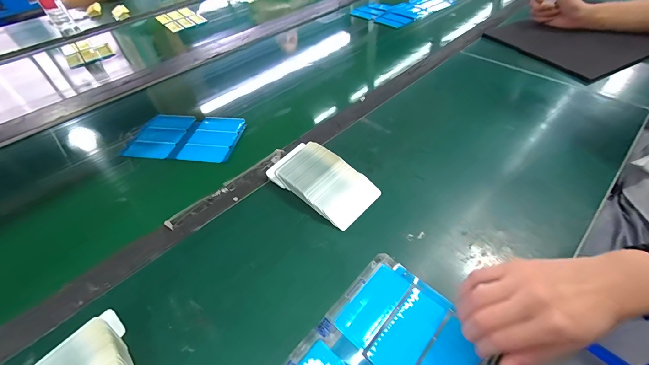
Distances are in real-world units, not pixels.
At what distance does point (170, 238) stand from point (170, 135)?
23.9 cm

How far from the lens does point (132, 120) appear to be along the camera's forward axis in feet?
7.198

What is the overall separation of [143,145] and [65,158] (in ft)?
3.738

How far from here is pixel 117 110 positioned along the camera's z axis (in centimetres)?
207.4

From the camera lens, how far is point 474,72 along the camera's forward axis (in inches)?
24.77

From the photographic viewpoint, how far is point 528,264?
235 mm

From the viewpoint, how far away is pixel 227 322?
30.4 centimetres

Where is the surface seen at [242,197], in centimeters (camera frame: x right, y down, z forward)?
(-11.8, 2.2, 41.4)

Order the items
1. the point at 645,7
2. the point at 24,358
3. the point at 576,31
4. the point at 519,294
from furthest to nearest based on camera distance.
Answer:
the point at 576,31 → the point at 645,7 → the point at 24,358 → the point at 519,294

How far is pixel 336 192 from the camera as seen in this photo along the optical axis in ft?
1.288

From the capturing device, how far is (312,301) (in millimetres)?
322

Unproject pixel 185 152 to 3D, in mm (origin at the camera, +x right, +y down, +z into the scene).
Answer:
(-240, -52, 499)

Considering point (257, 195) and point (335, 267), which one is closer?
point (335, 267)

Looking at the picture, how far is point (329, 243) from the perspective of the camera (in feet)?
1.176

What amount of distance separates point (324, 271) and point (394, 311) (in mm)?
91

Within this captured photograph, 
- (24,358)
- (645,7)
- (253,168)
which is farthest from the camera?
(645,7)

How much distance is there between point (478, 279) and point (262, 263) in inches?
9.05

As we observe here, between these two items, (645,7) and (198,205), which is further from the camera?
(645,7)

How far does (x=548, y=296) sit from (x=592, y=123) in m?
0.433

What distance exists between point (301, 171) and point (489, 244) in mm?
254

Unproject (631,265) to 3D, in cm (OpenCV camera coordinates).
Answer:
(23.8, 6.5, 22.4)

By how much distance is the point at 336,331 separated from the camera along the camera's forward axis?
10.75 inches

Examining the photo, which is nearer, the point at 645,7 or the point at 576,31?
the point at 645,7
